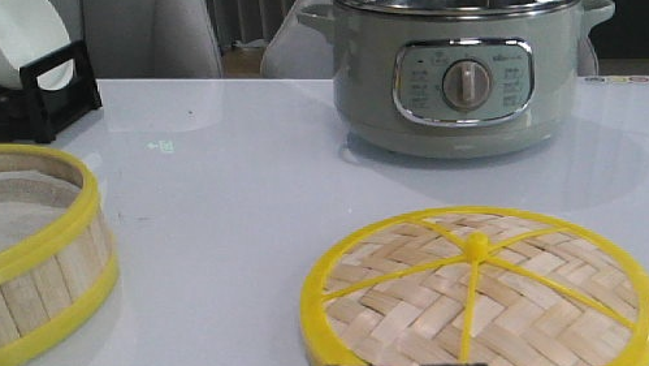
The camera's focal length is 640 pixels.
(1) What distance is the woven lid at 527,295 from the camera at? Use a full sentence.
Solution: From the lens, the woven lid at 527,295 is about 366 millimetres away.
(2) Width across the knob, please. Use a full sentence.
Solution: For the knob, the width is 40 millimetres.
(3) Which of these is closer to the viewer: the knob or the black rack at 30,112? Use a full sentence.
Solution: Of the knob and the black rack at 30,112, the lower depth value goes to the knob.
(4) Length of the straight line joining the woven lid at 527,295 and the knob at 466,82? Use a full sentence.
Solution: distance from the woven lid at 527,295 to the knob at 466,82 is roughly 239 millimetres
